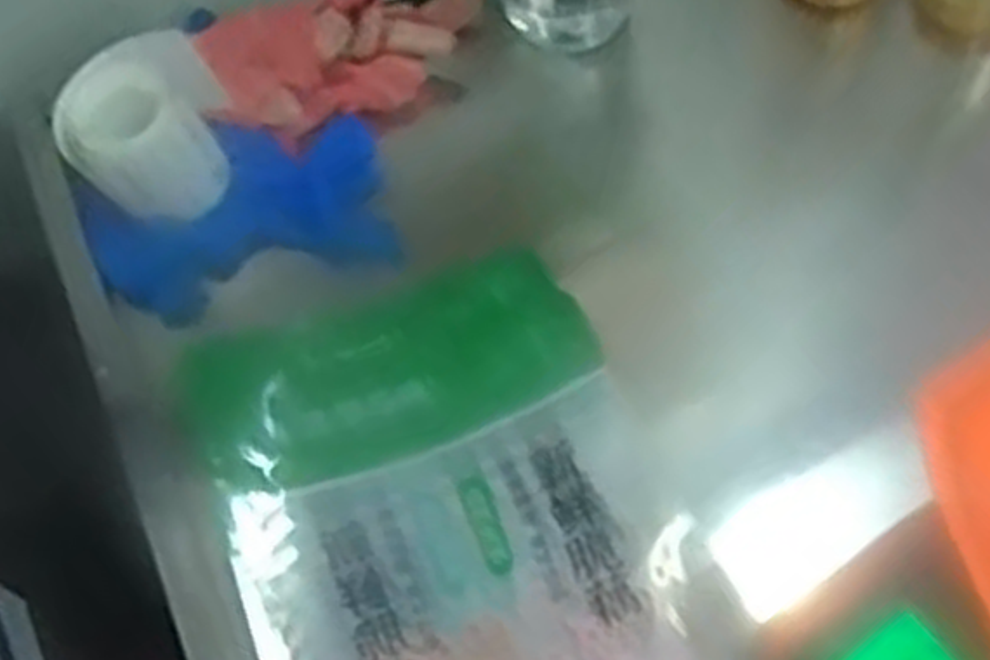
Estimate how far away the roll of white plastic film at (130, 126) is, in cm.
69.2
